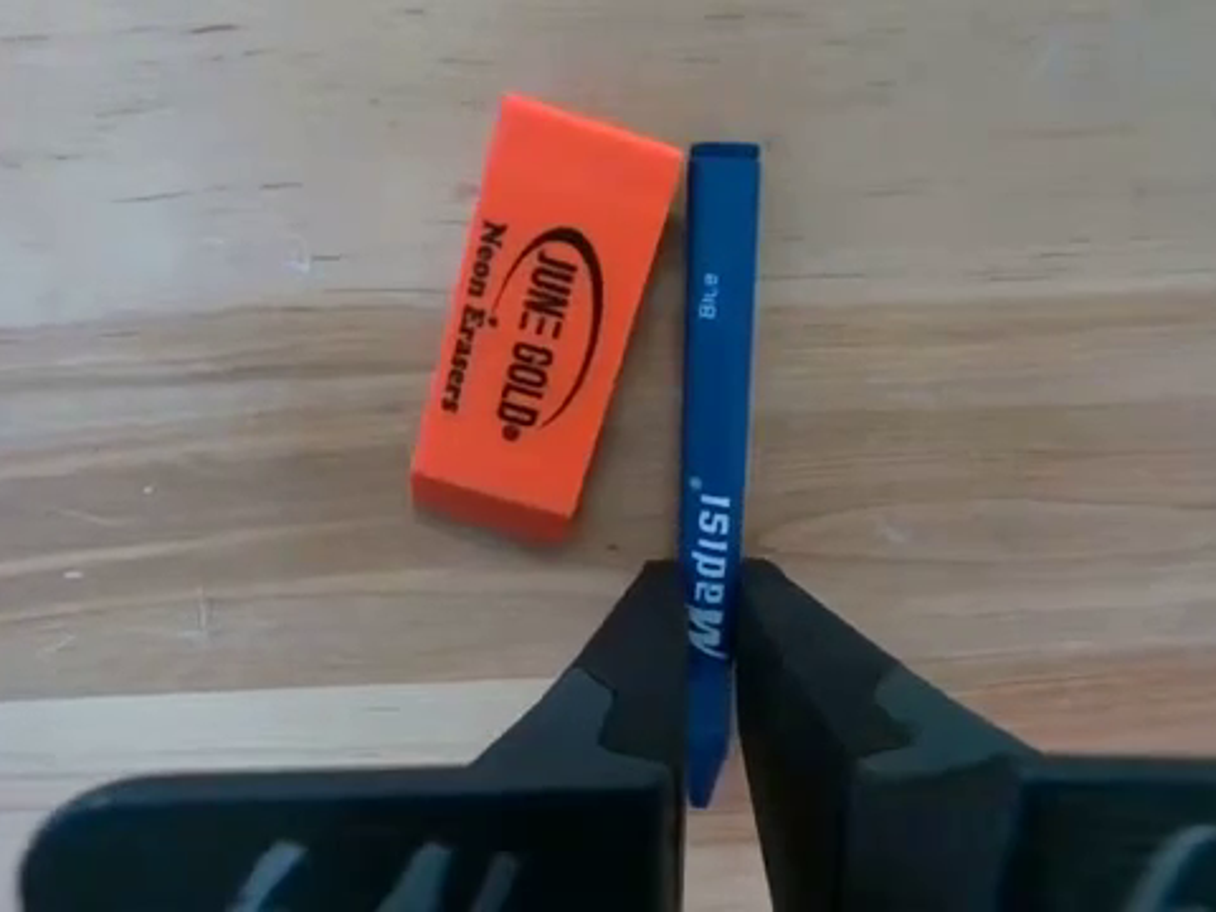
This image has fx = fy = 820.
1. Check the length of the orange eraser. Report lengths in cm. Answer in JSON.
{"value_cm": 4.6}
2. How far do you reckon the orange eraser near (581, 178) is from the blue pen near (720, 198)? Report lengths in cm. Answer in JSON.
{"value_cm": 1.4}
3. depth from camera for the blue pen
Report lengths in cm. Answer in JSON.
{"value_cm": 8.4}
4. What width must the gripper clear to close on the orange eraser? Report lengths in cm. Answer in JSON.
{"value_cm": 1.9}
